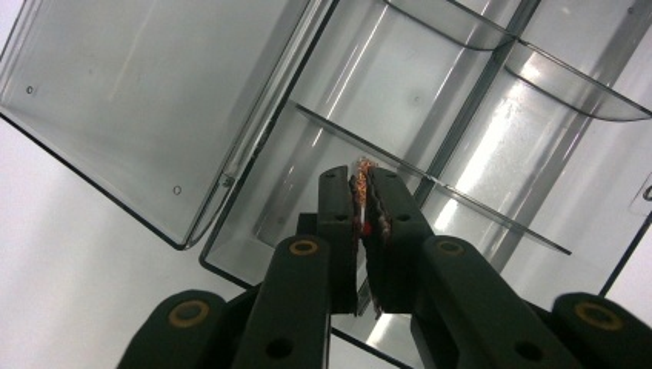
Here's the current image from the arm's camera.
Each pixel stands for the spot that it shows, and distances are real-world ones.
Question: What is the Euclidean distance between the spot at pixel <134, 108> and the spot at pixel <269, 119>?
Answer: 3.3 inches

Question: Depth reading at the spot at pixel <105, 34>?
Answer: 5.8 inches

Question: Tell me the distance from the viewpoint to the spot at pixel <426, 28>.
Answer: 5.6 inches

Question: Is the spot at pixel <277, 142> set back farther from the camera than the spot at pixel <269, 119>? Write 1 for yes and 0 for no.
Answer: 1

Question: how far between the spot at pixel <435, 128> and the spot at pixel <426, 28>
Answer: 1.7 inches

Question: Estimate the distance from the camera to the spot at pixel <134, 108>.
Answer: 5.9 inches

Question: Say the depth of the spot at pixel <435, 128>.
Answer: 5.8 inches

